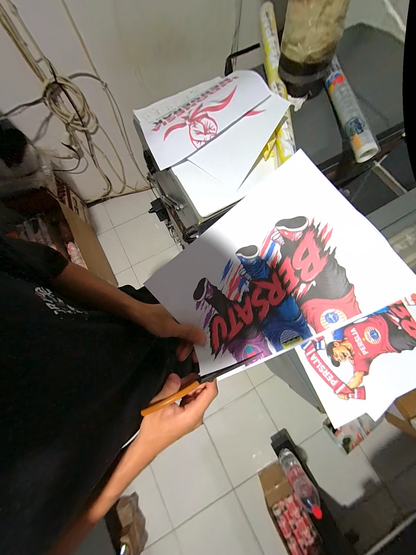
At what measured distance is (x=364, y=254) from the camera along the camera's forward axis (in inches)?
8.26

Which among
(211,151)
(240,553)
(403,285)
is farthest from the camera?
(240,553)

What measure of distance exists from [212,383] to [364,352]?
249 millimetres

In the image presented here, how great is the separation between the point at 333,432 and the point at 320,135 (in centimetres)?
146.3

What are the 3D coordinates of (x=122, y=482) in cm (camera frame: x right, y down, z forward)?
(-12.1, 29.1, 25.8)

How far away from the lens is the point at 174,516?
3.580 ft

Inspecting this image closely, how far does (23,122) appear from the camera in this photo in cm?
81.0

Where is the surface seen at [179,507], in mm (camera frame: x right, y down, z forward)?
(-174, 1405, 1112)

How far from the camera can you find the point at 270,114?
16.61 inches

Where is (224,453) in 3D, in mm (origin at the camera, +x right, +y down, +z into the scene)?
(105, 1133, 1173)

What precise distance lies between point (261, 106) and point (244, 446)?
1661mm

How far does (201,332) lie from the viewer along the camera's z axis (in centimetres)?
31.5

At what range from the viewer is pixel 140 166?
4.344ft

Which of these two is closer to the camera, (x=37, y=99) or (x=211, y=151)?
(x=211, y=151)

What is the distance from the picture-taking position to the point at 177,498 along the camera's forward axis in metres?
1.138

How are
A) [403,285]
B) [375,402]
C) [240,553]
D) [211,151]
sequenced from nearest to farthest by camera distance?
[403,285]
[375,402]
[211,151]
[240,553]

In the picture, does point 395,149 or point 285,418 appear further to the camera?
point 285,418

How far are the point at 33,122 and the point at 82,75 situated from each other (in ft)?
1.032

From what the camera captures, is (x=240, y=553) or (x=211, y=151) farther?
(x=240, y=553)

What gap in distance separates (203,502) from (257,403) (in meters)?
0.649

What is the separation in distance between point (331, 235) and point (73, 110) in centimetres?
123.8

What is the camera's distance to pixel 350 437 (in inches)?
41.24

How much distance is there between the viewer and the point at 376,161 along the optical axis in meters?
0.727
